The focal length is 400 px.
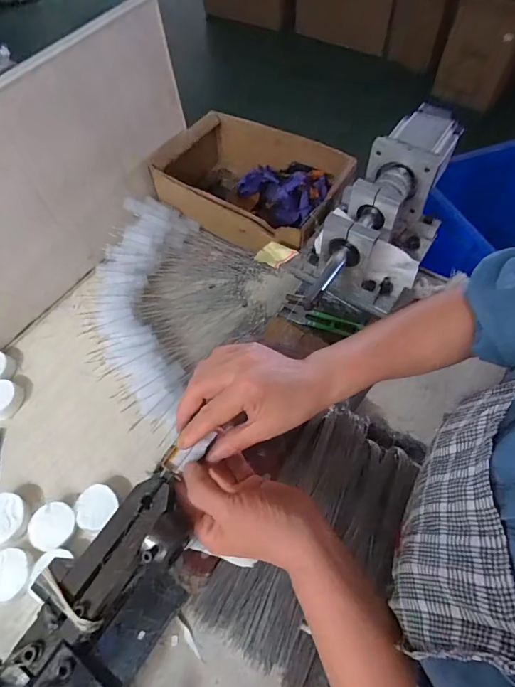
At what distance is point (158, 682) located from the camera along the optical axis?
15.27 inches

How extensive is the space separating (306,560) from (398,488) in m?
0.192

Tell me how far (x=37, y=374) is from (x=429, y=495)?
1.676ft

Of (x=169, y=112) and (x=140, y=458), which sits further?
(x=169, y=112)

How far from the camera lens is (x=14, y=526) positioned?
437 mm

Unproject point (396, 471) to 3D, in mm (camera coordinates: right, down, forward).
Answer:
(154, 142, 448)

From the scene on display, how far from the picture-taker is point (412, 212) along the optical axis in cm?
55.1

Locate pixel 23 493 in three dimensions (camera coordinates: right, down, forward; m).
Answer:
(-0.274, 0.176, 0.473)

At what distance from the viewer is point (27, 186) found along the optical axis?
1.668ft

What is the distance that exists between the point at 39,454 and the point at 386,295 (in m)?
0.480

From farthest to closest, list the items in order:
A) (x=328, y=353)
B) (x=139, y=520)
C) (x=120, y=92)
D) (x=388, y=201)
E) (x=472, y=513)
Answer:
(x=120, y=92), (x=388, y=201), (x=328, y=353), (x=139, y=520), (x=472, y=513)

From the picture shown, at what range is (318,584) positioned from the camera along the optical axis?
286 millimetres

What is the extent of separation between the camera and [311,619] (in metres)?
0.285

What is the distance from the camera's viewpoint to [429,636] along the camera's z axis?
9.48 inches

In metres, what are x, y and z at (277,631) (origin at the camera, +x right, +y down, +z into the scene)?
(0.019, 0.270, 0.378)

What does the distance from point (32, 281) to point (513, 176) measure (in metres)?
0.977

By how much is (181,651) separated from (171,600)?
0.066 metres

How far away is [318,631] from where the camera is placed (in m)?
0.282

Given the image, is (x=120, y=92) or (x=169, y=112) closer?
(x=120, y=92)

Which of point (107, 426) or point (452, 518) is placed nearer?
point (452, 518)

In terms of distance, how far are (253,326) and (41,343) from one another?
309mm

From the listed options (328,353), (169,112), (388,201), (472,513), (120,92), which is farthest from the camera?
(169,112)

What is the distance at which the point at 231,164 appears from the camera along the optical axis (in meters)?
0.777
